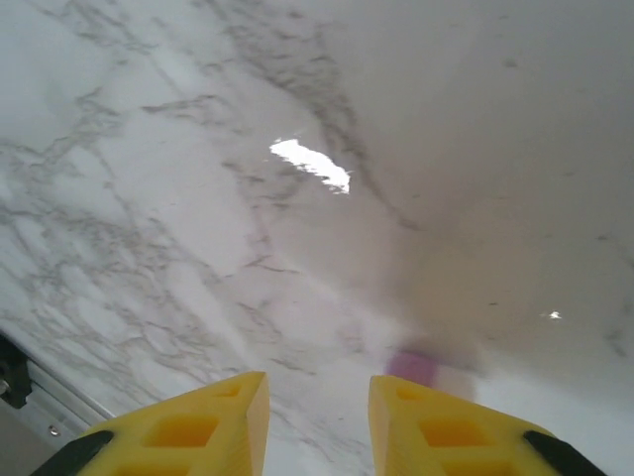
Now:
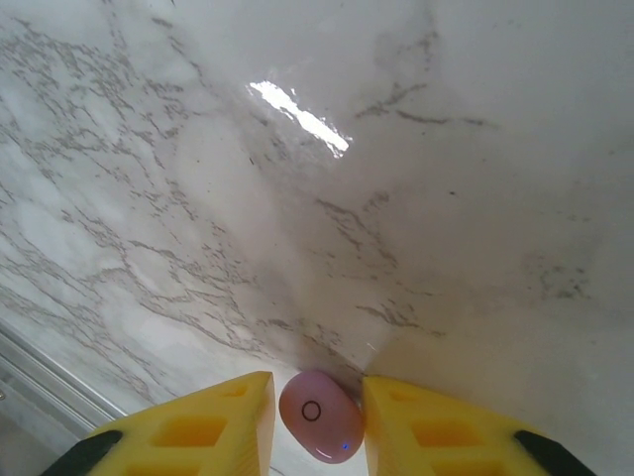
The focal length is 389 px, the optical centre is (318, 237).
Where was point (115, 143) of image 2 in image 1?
[134, 269]
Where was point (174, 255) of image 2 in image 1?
[171, 329]
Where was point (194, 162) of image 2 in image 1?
[176, 281]
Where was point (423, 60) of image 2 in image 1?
[266, 246]
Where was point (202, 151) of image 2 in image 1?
[179, 276]
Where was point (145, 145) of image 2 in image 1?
[149, 271]
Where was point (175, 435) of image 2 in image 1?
[168, 435]
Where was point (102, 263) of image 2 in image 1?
[129, 334]
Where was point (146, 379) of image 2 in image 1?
hidden
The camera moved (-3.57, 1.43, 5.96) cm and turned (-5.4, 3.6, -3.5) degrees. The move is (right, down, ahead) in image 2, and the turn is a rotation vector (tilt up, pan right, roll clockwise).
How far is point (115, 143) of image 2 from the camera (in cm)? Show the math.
In image 1: (134, 269)
Lens distortion: small
With the camera's turn undone = (134, 269) rotated by (5.4, -3.6, 3.5) degrees = (103, 220)
Shift in y = 220 - 143 = 77 px
Pixels from centre = 220 - 237 = -17 px
Depth = (focal length × move down - pixels from centre × move ahead) / shift = (389 × 1.43 - (-17) × 5.96) / 77 = (556.27 - (-101.32)) / 77 = 657.59 / 77 = 8.5 cm
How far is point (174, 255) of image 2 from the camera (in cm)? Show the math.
In image 1: (171, 329)
Lens distortion: small
With the camera's turn undone = (171, 329) rotated by (5.4, -3.6, 3.5) degrees = (141, 283)
Shift in x = 141 - 174 = -33 px
Pixels from centre = 141 - 318 = -177 px
Depth = (focal length × move right - pixels from centre × move ahead) / shift = (389 × (-3.57) - (-177) × 5.96) / (-33) = (-1388.73 - (-1054.92)) / (-33) = -333.81 / (-33) = 10.1 cm
